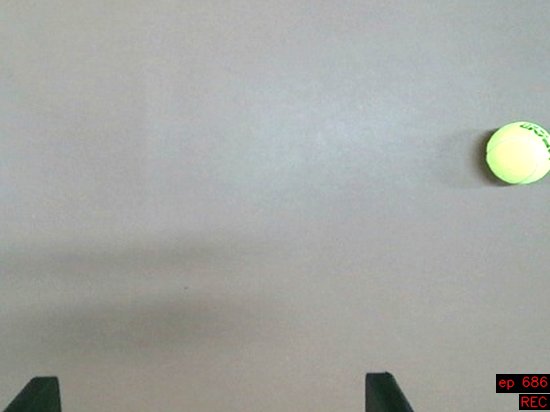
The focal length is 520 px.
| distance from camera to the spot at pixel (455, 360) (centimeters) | 61.7 |
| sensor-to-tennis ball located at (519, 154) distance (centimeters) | 54.7 |
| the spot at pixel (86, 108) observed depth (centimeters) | 57.7 |
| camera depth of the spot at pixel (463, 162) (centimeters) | 60.1 |
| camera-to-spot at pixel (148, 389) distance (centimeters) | 60.3 |
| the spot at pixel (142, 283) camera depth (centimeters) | 59.4 |
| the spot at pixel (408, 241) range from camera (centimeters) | 60.5 |
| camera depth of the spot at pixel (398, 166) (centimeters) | 59.8 |
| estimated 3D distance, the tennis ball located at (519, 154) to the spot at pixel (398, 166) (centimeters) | 12.5 |
